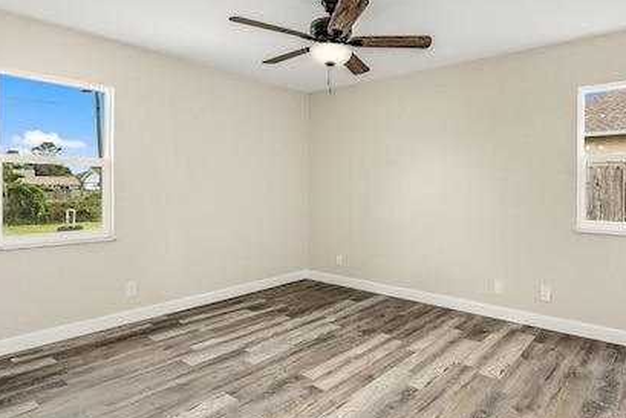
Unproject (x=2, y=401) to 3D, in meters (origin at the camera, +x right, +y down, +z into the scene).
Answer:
(-1.87, 1.18, 2.75)

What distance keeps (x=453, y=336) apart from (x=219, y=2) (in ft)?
10.8

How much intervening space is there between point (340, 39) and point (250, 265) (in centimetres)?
317

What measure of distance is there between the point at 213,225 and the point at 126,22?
218 centimetres

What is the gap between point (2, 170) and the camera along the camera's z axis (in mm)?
3428

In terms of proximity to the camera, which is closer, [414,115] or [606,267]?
[606,267]

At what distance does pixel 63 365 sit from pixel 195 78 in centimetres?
289

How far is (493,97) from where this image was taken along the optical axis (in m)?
3.79

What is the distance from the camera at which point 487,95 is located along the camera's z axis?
3833mm

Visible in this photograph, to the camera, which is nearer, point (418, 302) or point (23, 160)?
point (23, 160)

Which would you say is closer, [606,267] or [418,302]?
[606,267]

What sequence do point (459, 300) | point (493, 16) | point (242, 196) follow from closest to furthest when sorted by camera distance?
point (493, 16) < point (459, 300) < point (242, 196)

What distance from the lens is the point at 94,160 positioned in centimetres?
389

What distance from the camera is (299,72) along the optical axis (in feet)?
15.1

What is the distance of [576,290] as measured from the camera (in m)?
3.31

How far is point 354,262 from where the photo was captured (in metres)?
5.18

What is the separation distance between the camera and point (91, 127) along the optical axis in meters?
3.91

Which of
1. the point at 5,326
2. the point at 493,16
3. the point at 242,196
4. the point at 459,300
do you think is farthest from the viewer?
the point at 242,196

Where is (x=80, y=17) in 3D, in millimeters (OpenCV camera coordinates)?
(-1797, -1517, 3399)

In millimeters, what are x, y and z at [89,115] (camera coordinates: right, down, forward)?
(-1975, -851, 3900)

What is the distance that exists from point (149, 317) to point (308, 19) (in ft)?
10.5

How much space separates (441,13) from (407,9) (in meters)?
0.27

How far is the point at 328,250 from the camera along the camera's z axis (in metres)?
5.50
